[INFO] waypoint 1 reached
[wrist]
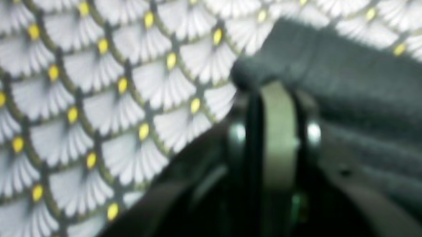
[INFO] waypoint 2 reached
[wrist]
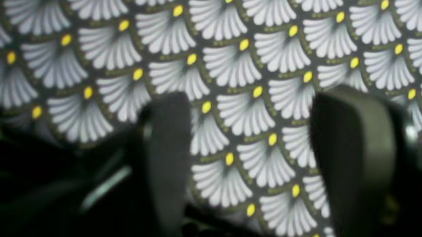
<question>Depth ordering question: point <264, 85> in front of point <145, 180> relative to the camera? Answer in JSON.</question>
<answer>{"estimate": false}</answer>
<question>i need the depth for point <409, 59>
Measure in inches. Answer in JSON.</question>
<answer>{"estimate_in": 7.9}</answer>
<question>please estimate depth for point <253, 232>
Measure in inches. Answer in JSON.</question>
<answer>{"estimate_in": 7.6}</answer>
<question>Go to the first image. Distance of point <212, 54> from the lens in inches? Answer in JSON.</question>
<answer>{"estimate_in": 8.0}</answer>
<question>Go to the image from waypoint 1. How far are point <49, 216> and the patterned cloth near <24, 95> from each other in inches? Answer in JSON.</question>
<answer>{"estimate_in": 2.6}</answer>
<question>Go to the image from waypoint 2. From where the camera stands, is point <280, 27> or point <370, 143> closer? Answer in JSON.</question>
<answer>{"estimate": "point <370, 143>"}</answer>
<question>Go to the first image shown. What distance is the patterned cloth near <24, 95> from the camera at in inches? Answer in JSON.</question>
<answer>{"estimate_in": 8.1}</answer>
